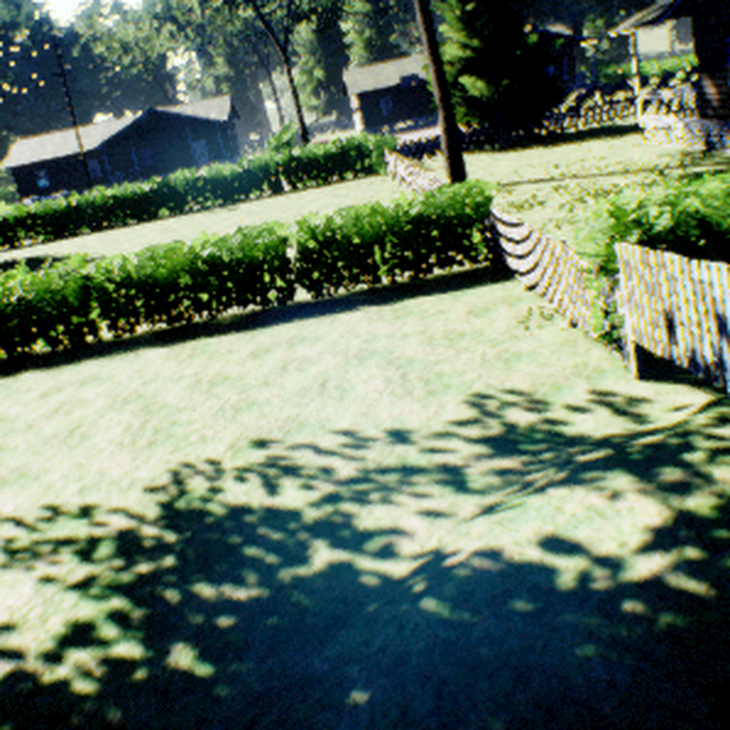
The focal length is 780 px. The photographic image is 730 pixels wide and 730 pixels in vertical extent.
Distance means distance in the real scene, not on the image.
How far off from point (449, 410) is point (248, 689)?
5.09 m

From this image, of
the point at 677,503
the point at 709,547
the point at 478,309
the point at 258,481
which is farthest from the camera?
the point at 478,309

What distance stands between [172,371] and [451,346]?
16.7 ft

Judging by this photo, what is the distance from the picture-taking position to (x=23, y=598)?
7.87 m

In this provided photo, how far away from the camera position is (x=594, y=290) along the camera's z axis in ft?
35.4

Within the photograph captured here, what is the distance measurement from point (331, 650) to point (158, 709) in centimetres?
139

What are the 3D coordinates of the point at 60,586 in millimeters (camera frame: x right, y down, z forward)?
(-3111, 2212, 7983)

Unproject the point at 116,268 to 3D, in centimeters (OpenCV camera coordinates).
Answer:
(-541, -212, 1637)

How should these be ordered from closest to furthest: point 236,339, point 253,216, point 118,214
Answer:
1. point 236,339
2. point 253,216
3. point 118,214

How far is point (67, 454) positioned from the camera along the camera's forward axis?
36.9ft

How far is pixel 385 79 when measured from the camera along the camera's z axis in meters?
71.3

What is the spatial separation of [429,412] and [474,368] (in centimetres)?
154

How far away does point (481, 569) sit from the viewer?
661 cm

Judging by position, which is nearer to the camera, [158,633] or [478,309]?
[158,633]

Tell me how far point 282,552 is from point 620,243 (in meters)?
5.34

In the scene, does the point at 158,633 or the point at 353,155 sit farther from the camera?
the point at 353,155

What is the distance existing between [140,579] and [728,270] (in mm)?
6208

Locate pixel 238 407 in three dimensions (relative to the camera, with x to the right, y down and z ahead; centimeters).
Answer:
(-194, 60, 1187)

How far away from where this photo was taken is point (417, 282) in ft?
56.2

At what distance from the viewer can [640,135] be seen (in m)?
34.4

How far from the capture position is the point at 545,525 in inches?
277

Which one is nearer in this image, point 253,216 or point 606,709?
point 606,709

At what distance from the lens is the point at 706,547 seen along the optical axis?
6.24 metres
